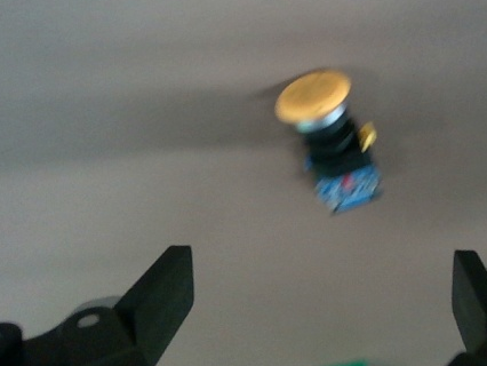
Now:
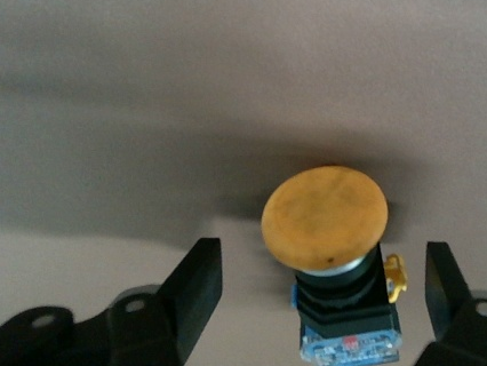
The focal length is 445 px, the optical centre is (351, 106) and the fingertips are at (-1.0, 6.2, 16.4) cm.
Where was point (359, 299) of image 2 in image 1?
[344, 148]
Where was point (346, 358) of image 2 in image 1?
[346, 200]
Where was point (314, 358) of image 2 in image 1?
[326, 202]
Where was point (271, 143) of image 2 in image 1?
[276, 64]
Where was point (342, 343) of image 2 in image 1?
[341, 184]
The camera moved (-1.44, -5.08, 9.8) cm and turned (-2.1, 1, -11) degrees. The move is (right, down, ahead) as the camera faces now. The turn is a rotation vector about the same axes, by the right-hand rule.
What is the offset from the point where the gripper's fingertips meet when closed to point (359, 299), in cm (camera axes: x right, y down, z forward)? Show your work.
Match in image 1: (344, 148)
Lens distortion: small
Corrected for the turn = (344, 148) rotated by (2.1, -1, 11) degrees = (330, 129)
Parallax in y = 129 - 299 = -170 px
Pixels from centre = 129 - 106 = 23 px
Depth = (focal length * move down - pixels from centre * move ahead) / parallax = (445 * (-5.08) - 23 * 9.8) / (-170) = (-2260.6 - 225.4) / (-170) = -2486 / (-170) = 14.6 cm
Right of the camera = (x - centre x) * depth / focal length = (359 - 351) * 14.6 / 445 = 0.3 cm
Down from the camera = (y - centre y) * depth / focal length = (299 - 106) * 14.6 / 445 = 6.3 cm
Offset = (right, down, depth) - fingertips = (0.3, 6.3, 14.6) - (-1.0, 6.2, 16.4) = (1.3, 0.1, -1.8) cm
Would the fingertips close on that exact spot? yes
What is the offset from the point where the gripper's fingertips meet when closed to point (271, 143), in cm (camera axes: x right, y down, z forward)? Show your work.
Match in image 1: (276, 64)
Lens distortion: small
Corrected for the turn = (276, 64) rotated by (2.1, -1, 11) degrees = (279, 33)
Parallax in y = 33 - 143 = -110 px
Pixels from centre = 33 - 106 = -73 px
Depth = (focal length * move down - pixels from centre * move ahead) / parallax = (445 * (-5.08) - (-73) * 9.8) / (-110) = (-2260.6 - (-715.4)) / (-110) = -1545.2 / (-110) = 14.0 cm
Right of the camera = (x - centre x) * depth / focal length = (271 - 351) * 14.0 / 445 = -2.5 cm
Down from the camera = (y - centre y) * depth / focal length = (143 - 106) * 14.0 / 445 = 1.2 cm
Offset = (right, down, depth) - fingertips = (-2.5, 1.2, 14.0) - (-1.0, 6.2, 16.4) = (-1.5, -5.0, -2.4) cm
Would the fingertips close on that exact spot? no
